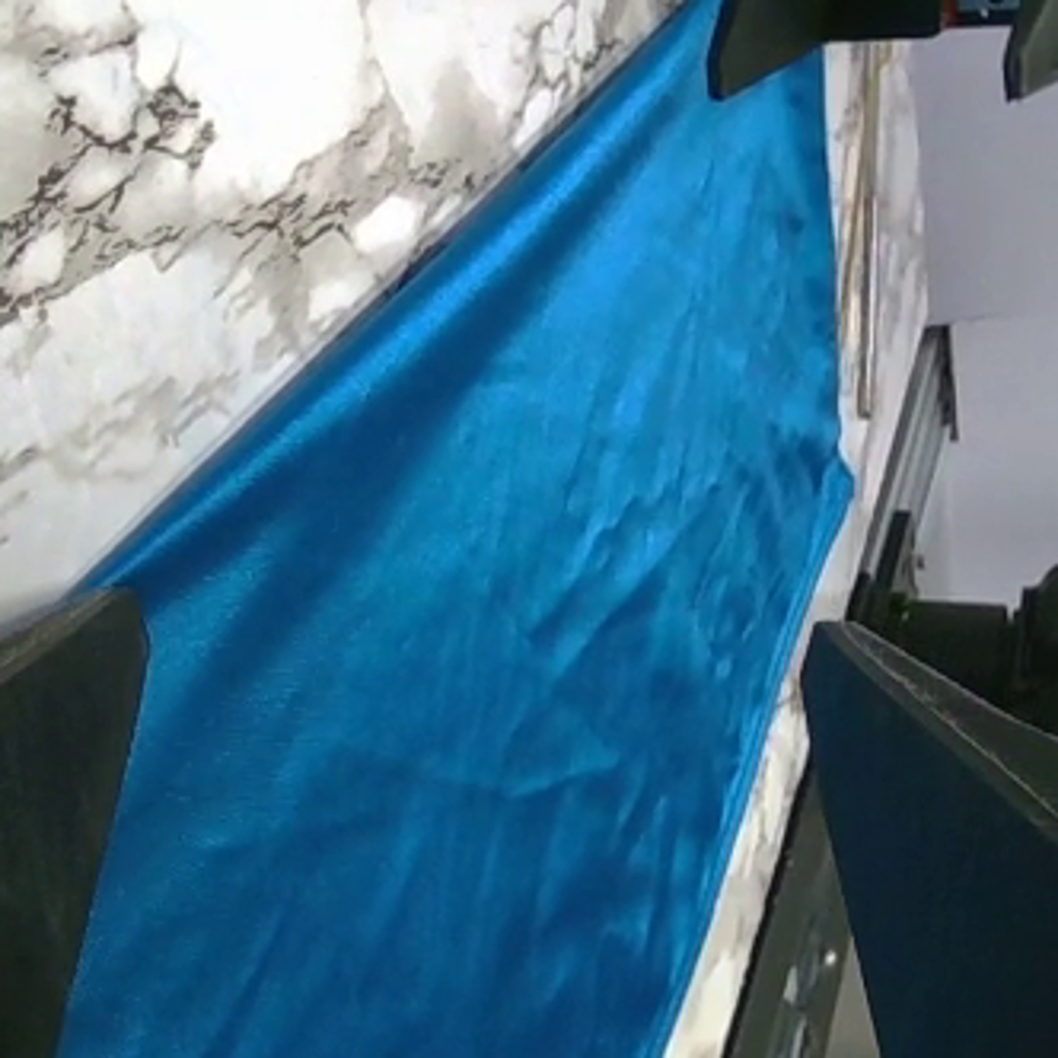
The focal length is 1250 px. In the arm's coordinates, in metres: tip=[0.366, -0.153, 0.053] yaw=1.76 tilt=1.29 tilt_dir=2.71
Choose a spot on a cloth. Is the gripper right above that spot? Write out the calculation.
Cloth: at (479, 597)
Going straight down, the gripper lands at: (191, 636)
Offset right in the picture ≈ 0.087 m
Offset up in the picture ≈ 0.001 m
Picture right, in the arm's axes = (cos(yaw), sin(yaw)) = (cos(1.76), sin(1.76)) = (-0.188, 0.982)
Picture up, in the arm's axes = (-sin(yaw), cos(yaw)) = (-0.982, -0.188)
Move = offset right × picture right + offset up × picture up = 0.087 × (-0.188, 0.982) + 0.001 × (-0.982, -0.188) = (-0.017, 0.085) m
Target = tip + move = (0.366, -0.153) + (-0.017, 0.085) = (0.349, -0.068) m
Distance to move = √((-0.017)² + 0.085²) = 0.087 m
Lined up (within 0.02 m)? 0.087 ≥ 0.02, so no
